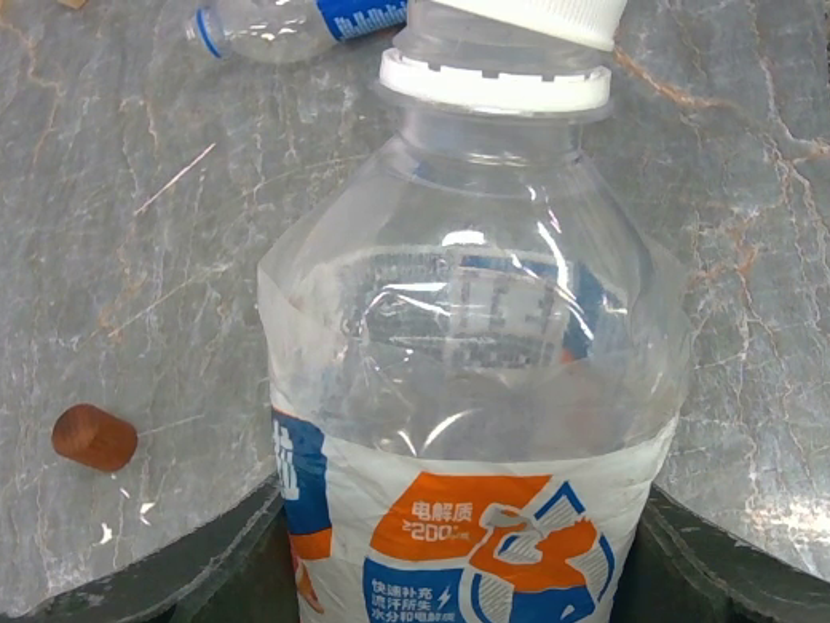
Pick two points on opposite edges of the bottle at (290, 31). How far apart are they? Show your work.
True size ≈ 12.0 cm
Endpoints: (185, 31), (371, 31)
Size in the image = 371 − 185 = 186 px
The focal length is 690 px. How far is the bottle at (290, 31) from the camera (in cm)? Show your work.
Depth = focal length × true size / size in the image = 690 × 12.0 / 186 = 44.5 cm
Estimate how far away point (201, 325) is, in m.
0.392
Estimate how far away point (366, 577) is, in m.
0.099
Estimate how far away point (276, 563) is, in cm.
10.2
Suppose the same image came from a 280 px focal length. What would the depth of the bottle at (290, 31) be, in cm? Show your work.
Depth = focal length × true size / size in the image = 280 × 12.0 / 186 = 18.1 cm
